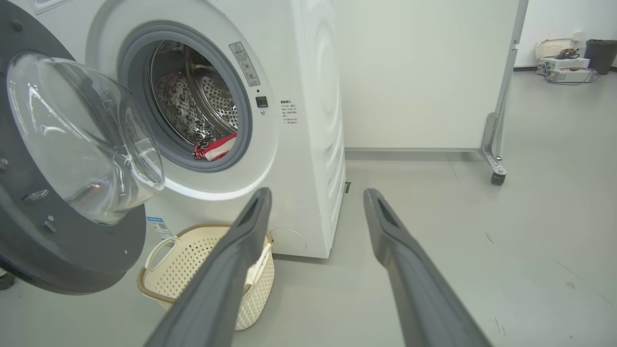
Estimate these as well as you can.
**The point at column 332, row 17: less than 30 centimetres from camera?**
No.

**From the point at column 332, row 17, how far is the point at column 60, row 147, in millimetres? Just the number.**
559

